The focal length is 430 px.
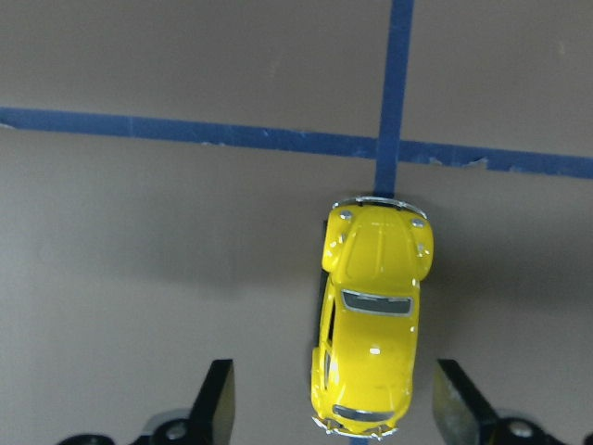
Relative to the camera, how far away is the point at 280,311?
0.213m

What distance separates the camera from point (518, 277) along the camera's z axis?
0.206 meters

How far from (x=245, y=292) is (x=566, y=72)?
0.181m

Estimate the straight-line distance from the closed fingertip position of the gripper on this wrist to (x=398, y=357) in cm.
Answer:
3.4

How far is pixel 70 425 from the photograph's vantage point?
0.740ft

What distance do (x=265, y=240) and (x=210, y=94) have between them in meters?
0.073

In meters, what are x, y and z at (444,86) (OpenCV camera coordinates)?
(0.066, -0.063, 0.196)

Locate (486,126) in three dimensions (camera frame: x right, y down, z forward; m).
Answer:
(0.087, -0.045, 0.198)

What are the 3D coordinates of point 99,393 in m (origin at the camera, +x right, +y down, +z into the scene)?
(-0.103, 0.088, 0.223)

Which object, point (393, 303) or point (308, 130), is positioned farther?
point (308, 130)

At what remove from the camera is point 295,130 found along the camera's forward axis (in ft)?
0.660

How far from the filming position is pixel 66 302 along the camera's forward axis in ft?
0.711

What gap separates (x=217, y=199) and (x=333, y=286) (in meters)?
0.070

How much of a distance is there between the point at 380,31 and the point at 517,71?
0.213 feet

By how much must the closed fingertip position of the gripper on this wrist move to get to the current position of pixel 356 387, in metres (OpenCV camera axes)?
(0.011, 0.011, 0.019)

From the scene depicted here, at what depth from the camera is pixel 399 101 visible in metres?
0.198

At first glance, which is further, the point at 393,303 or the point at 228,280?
the point at 228,280

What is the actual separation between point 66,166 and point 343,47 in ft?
0.469

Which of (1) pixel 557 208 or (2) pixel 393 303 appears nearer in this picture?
(2) pixel 393 303

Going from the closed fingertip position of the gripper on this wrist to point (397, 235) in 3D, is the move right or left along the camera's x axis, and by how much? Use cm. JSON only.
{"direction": "right", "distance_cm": 2.9}

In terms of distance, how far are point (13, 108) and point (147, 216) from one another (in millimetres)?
81

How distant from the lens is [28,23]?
7.86 inches

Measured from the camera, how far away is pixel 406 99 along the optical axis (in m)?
0.197

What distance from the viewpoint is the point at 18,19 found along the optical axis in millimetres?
199

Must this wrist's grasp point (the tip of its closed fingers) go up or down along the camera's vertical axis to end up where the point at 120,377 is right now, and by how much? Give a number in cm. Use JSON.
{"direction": "down", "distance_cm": 2.2}
